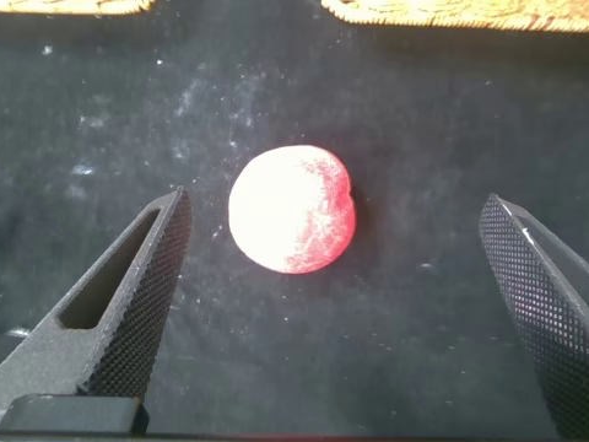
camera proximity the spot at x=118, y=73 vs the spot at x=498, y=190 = spot at x=498, y=190
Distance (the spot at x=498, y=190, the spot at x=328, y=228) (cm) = 11
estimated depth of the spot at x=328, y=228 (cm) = 19
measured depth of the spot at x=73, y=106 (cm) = 28
